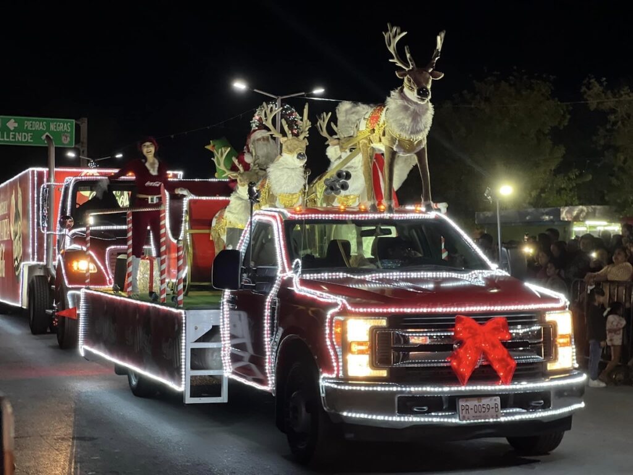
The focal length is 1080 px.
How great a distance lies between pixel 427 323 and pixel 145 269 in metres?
5.74

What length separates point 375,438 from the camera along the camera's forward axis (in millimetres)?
7391

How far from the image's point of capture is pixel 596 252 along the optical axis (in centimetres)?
1404

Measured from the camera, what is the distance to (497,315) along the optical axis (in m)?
7.63

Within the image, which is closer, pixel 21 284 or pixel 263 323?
pixel 263 323

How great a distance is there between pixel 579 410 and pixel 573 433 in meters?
1.36

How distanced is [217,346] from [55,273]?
1055 centimetres

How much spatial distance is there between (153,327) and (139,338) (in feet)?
1.91

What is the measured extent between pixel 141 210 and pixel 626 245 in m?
6.27

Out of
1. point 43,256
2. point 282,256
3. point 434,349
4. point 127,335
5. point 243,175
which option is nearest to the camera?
point 434,349

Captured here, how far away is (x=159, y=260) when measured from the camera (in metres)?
11.8

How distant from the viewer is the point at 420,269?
8859 millimetres

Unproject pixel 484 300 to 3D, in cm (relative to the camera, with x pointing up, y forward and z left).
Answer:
(-44, 766, -119)

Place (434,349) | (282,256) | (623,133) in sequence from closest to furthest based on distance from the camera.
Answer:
(434,349) → (282,256) → (623,133)

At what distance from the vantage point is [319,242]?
9438 mm

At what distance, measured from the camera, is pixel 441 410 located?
7387 millimetres

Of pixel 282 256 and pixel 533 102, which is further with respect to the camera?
pixel 533 102

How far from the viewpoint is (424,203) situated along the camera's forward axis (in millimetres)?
11016

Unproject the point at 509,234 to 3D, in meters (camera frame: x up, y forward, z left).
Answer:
(0.12, 39.34, -7.02)

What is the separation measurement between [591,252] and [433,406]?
8.69 meters

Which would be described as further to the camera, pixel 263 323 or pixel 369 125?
pixel 369 125

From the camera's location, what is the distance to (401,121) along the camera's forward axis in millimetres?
11953

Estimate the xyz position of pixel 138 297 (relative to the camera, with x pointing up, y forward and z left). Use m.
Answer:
(-0.66, 12.05, 1.98)
